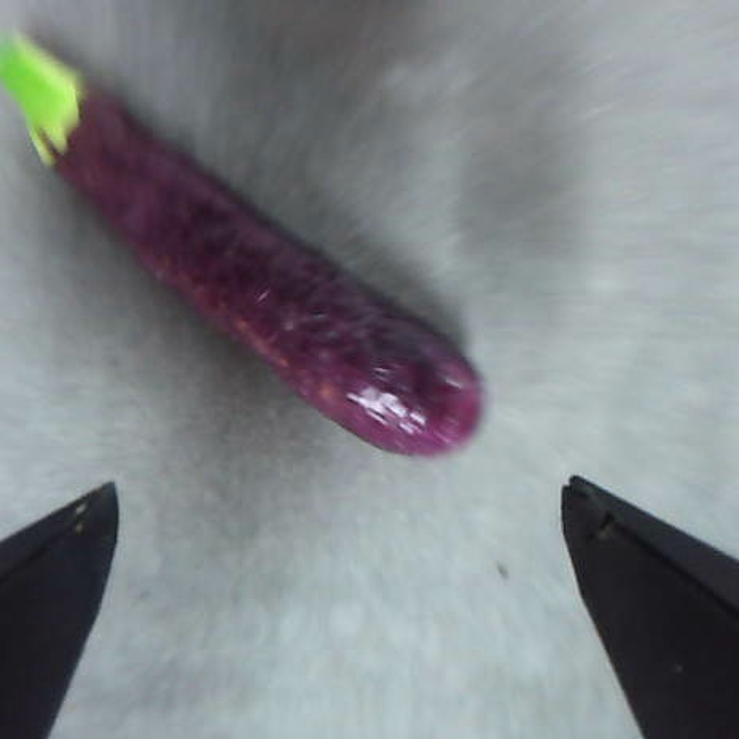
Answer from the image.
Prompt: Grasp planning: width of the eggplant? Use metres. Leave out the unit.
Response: 0.035

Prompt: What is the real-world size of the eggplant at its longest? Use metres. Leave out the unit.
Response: 0.166

